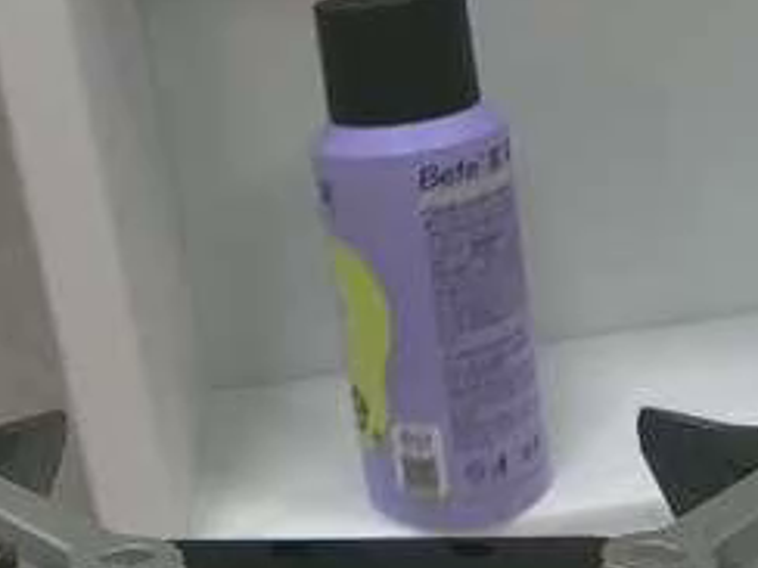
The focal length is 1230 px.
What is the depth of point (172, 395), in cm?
30.0
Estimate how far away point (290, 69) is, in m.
0.353
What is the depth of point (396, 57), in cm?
26.3
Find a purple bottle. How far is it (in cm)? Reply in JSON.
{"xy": [427, 277], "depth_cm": 26.6}
